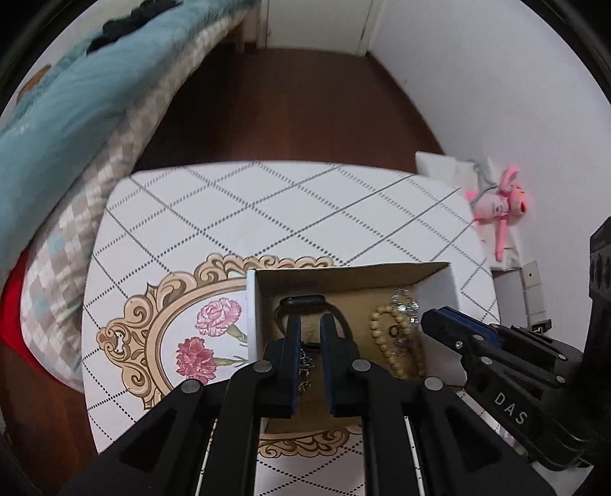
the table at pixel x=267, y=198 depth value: 264 millimeters
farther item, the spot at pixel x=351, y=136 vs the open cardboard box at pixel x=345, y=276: the spot at pixel x=351, y=136
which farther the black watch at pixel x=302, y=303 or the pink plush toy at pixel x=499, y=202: the pink plush toy
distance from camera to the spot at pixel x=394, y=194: 292 millimeters
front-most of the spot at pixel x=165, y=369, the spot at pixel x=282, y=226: the spot at pixel x=165, y=369
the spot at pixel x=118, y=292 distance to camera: 201 millimeters
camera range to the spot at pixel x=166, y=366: 185 millimeters
